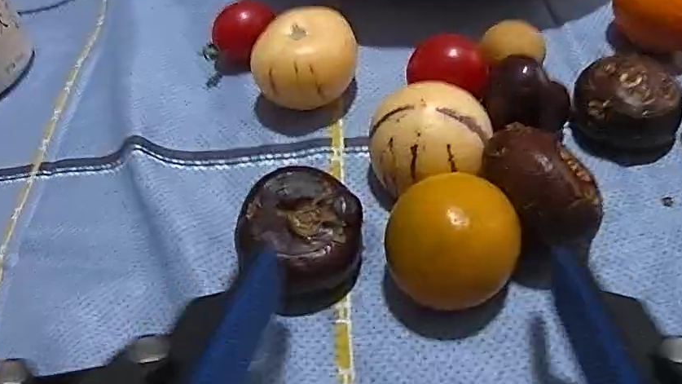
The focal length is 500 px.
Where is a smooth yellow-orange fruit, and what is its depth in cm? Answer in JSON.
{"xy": [451, 240], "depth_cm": 12.0}
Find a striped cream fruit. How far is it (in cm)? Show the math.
Pixel: (429, 130)
Opposite edges: (369, 151), (486, 115)
Apparent span = sqrt((486 - 369)**2 + (151 - 115)**2) = 122 px
True span ~ 3.8 cm
Depth = focal length * true span / apparent span = 500 * 3.8 / 122 = 15.6 cm
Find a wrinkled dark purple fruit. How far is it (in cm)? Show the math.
Pixel: (299, 229)
Opposite edges: (253, 186), (351, 283)
Apparent span = sqrt((351 - 253)**2 + (283 - 186)**2) = 138 px
True span ~ 4.1 cm
Depth = focal length * true span / apparent span = 500 * 4.1 / 138 = 14.9 cm
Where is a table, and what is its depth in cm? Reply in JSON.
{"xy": [94, 240], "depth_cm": 15.9}
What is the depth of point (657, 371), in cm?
7.0
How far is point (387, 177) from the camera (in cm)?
15.7
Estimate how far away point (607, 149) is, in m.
0.18
